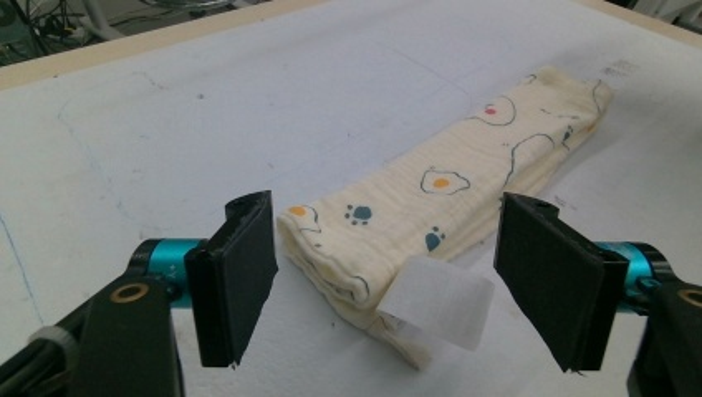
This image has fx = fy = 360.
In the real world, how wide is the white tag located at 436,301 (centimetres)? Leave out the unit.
4.1
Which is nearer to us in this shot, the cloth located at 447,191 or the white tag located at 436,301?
white tag
